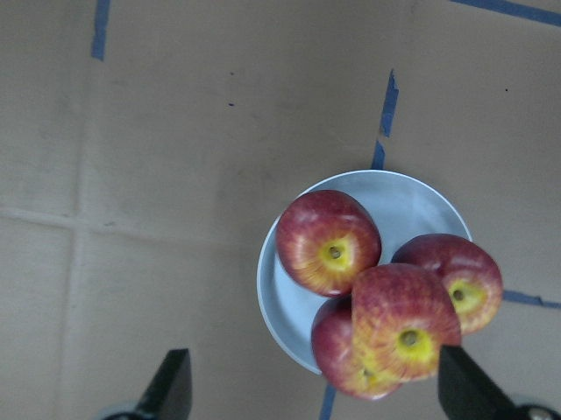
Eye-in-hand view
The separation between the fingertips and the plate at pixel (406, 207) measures 0.205 m.
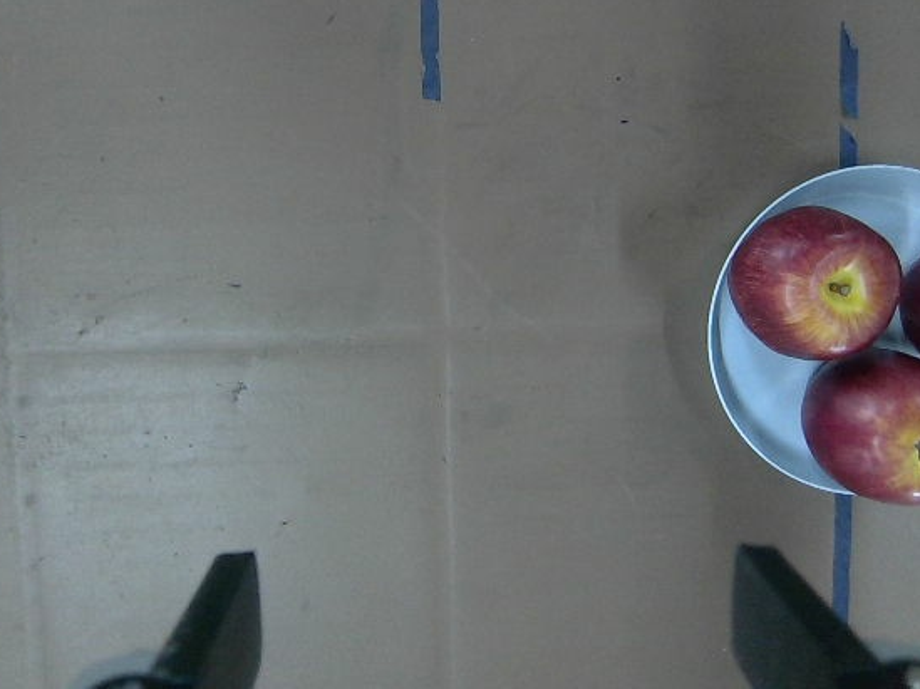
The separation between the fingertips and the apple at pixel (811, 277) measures 0.283 m.
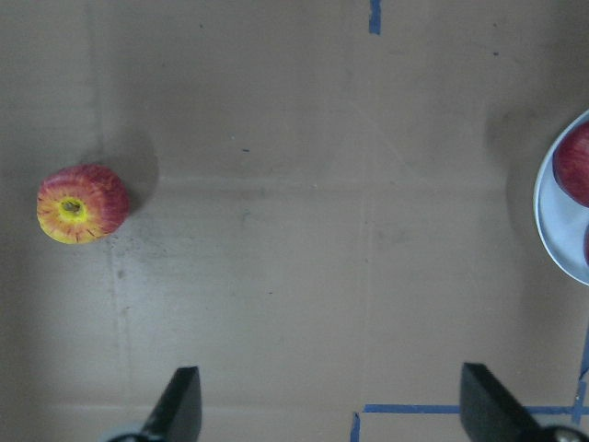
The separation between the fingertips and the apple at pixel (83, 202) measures 0.273 m.
